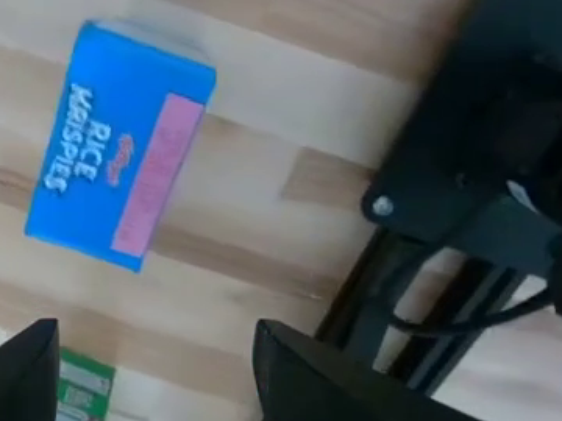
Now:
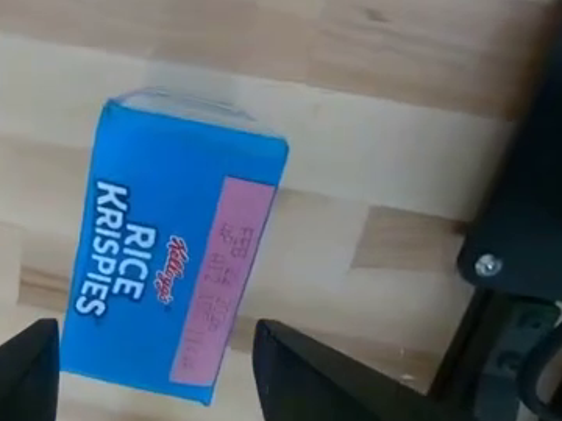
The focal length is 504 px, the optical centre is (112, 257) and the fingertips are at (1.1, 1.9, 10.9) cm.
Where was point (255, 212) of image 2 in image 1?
[187, 122]
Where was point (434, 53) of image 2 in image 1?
[369, 20]
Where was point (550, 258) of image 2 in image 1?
[431, 206]
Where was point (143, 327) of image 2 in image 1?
[94, 203]
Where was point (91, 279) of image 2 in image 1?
[58, 161]
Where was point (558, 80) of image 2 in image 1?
[461, 55]
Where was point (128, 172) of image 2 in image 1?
[96, 79]
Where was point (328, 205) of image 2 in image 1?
[264, 140]
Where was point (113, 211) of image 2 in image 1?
[80, 108]
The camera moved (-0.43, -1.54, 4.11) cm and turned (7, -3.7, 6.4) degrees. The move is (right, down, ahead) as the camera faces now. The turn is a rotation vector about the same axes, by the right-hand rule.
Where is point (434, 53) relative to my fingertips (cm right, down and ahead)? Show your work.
Same point in image 1: (369, 20)
Lens distortion: small
Without the rotation = (369, 20) rotated by (-7, 3.7, -6.4) degrees = (372, 57)
Parallax in x = 372 − 434 = -62 px
Pixels from centre = 372 − 112 = 260 px
Depth = (focal length × move right − pixels from centre × move ahead) / parallax = (504 × (-0.43) − 260 × 4.11) / (-62) = (-216.72 − 1068.6) / (-62) = -1285.32 / (-62) = 20.7 cm
Right of the camera ≈ 13.4 cm
Down from the camera ≈ -8.5 cm
Offset = (right, down, depth) − fingertips = (13.4, -8.5, 20.7) − (1.1, 1.9, 10.9) = (12.3, -10.4, 9.8) cm
Is that point where the fingertips would close? no
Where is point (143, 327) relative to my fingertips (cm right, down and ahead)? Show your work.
Same point in image 1: (94, 203)
Lens distortion: small
Without the rotation = (94, 203) rotated by (-7, 3.7, -6.4) degrees = (124, 265)
Parallax in y = 265 − 327 = -62 px
Pixels from centre = 265 − 257 = 8 px
Depth = (focal length × move down − pixels from centre × move ahead) / parallax = (504 × (-1.54) − 8 × 4.11) / (-62) = (-776.16 − 32.88) / (-62) = -809.04 / (-62) = 13.0 cm
Right of the camera = (x − centre x) × depth / focal length = (143 − 112) × 13.0 / 504 = 0.8 cm
Down from the camera = (y − centre y) × depth / focal length = (327 − 257) × 13.0 / 504 = 1.8 cm
Offset = (right, down, depth) − fingertips = (0.8, 1.8, 13.0) − (1.1, 1.9, 10.9) = (-0.3, -0.1, 2.1) cm
Is that point where the fingertips would close? no
